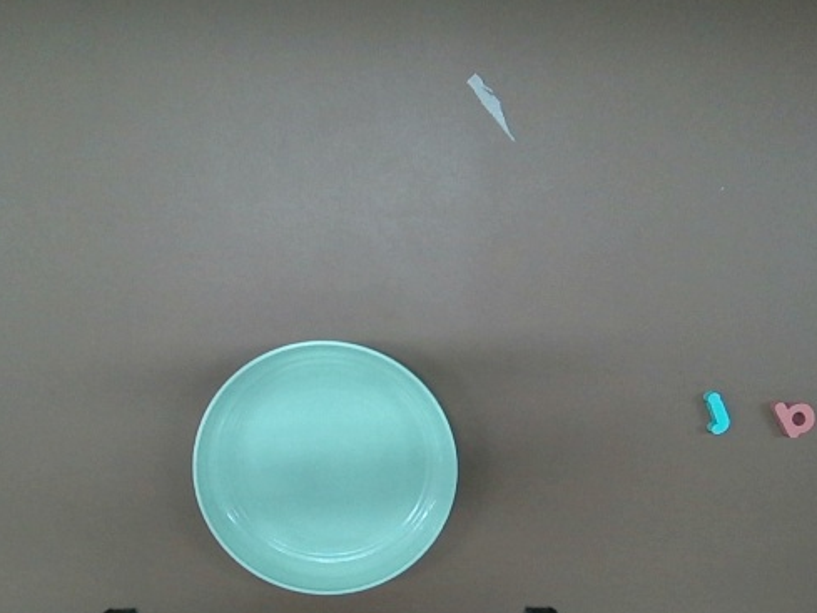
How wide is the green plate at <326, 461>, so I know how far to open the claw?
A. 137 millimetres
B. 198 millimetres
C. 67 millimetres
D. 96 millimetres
B.
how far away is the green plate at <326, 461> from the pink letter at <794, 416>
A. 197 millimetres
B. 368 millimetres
B.
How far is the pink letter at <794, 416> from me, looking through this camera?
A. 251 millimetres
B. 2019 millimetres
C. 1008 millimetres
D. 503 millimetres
D.
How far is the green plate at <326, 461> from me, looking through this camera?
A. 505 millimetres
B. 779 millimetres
A.
